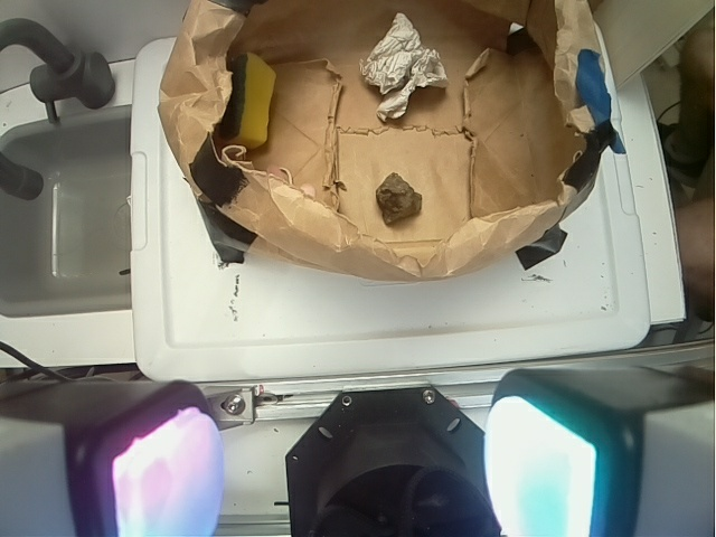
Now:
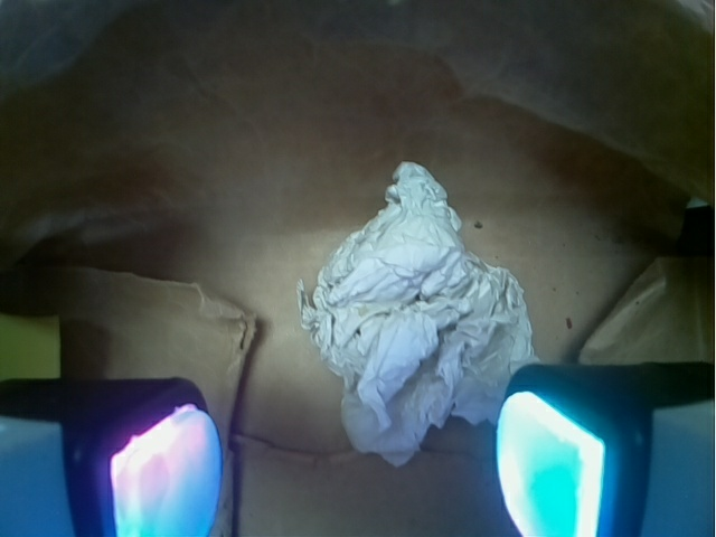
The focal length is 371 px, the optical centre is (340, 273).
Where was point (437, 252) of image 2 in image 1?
[409, 34]
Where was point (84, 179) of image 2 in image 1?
[280, 20]
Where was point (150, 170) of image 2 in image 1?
[302, 21]
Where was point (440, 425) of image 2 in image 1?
[413, 89]
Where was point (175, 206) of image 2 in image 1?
[304, 41]
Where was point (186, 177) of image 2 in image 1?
[313, 26]
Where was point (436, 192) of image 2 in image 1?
[409, 23]
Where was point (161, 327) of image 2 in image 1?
[301, 88]
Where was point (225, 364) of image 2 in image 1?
[329, 99]
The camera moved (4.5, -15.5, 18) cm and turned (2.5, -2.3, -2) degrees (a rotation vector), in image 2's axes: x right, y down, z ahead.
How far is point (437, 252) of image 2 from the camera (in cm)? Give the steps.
Match in image 1: (409, 34)
Lens distortion: too large to triangulate
Estimated depth ~ 8.4 cm
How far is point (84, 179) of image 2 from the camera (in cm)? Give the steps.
Match in image 1: (280, 20)
Lens distortion: too large to triangulate
Estimated depth ~ 10.0 cm
